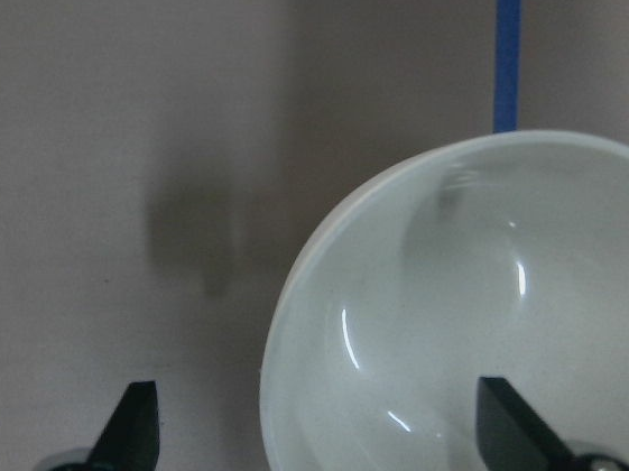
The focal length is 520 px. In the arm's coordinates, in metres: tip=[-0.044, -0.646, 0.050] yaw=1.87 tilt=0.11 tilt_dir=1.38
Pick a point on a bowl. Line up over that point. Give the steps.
Bowl: at (475, 262)
Spot straight below the gripper: (291, 323)
Gap right in the image ≈ 0.075 m
Gap up in the image ≈ 0.023 m
Image right, in the arm's axes = (cos(yaw), sin(yaw)) = (cos(1.87), sin(1.87)) = (-0.295, 0.956)
Image up, in the arm's axes = (-sin(yaw), cos(yaw)) = (-0.956, -0.295)
Move = gap right * image right + gap up * image up = 0.075 * (-0.295, 0.956) + 0.023 * (-0.956, -0.295) = (-0.044, 0.065) m
Goal = tip + move = (-0.044, -0.646) + (-0.044, 0.065) = (-0.088, -0.581) m
Length of the move = sqrt((-0.044)^2 + 0.065^2) = 0.078 m
Lined up before the move (within 0.02 m)? 0.078 >= 0.02, so no
